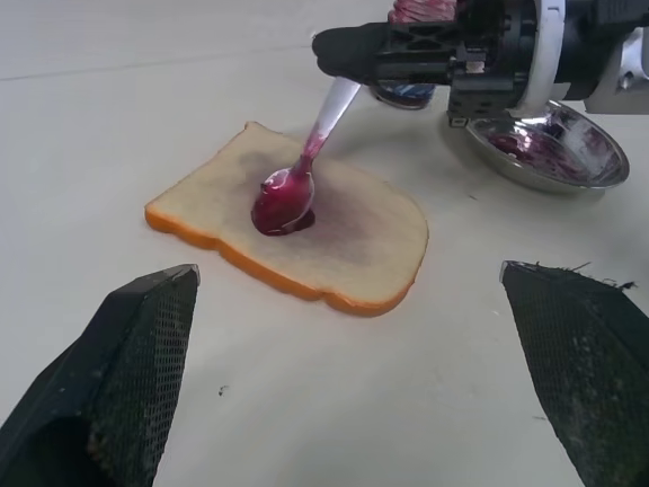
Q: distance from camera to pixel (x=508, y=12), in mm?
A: 202 millimeters
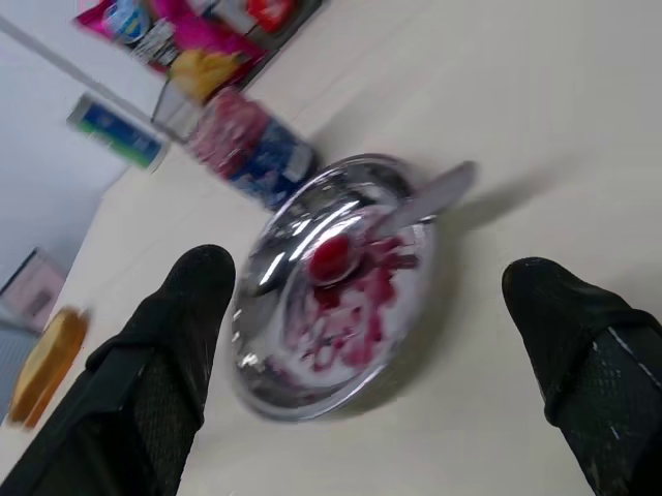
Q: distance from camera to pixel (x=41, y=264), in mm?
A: 1049 millimeters
